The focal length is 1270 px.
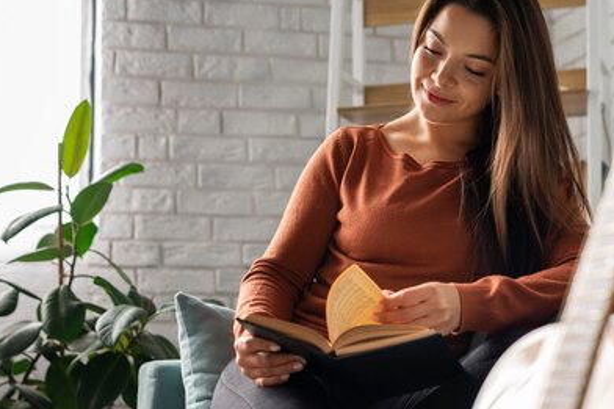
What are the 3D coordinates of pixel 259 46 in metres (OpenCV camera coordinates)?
(-0.14, -0.47, 3.78)

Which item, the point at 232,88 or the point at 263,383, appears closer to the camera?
the point at 263,383

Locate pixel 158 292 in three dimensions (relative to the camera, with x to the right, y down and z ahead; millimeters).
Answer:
(-422, 250, 3627)

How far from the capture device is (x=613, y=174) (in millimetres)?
930

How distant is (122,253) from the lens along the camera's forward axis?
142 inches

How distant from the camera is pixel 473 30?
203cm

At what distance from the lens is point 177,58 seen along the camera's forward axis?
3712 millimetres

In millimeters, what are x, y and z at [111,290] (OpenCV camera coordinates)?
(-483, 213, 3149)

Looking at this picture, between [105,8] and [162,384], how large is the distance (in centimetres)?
165

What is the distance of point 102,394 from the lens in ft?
9.58

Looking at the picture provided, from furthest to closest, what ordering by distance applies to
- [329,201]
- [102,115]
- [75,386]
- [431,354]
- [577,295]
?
[102,115] > [75,386] > [329,201] > [431,354] > [577,295]

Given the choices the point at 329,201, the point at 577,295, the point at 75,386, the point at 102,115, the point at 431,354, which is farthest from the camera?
the point at 102,115

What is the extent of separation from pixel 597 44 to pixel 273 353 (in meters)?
1.77

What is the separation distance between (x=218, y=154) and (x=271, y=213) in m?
0.23

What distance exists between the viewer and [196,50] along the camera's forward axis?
373 cm

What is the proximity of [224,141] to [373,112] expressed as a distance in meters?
0.54

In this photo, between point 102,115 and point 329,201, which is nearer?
point 329,201

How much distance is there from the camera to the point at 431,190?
6.54ft

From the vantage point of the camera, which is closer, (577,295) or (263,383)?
(577,295)

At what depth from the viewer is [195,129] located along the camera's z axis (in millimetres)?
3700

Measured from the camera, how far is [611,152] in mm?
3573

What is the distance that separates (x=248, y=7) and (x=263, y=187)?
541mm

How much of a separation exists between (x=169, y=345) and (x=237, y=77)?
3.26 feet
